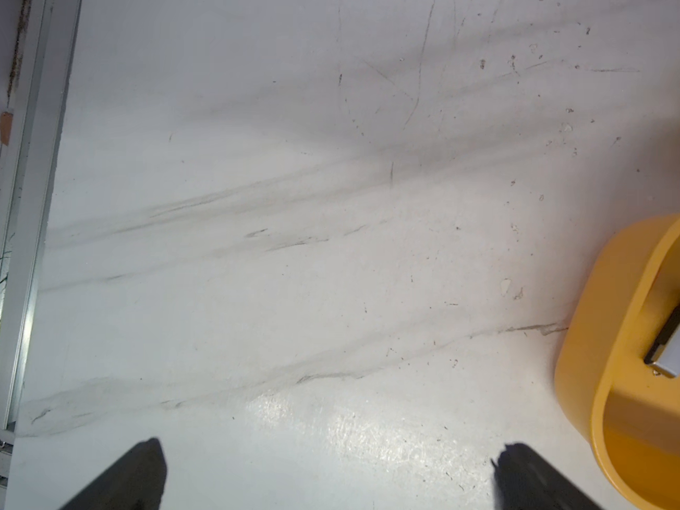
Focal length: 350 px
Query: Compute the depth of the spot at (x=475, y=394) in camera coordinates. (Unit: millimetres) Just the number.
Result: 250
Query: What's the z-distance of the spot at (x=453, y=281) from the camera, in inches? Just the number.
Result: 9.8
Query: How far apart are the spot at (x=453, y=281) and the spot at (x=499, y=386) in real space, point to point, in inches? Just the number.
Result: 3.0
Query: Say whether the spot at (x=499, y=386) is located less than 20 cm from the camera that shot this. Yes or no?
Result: No.
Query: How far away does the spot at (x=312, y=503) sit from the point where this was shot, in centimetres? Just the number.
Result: 26.3
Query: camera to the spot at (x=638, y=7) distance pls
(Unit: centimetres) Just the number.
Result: 23.4
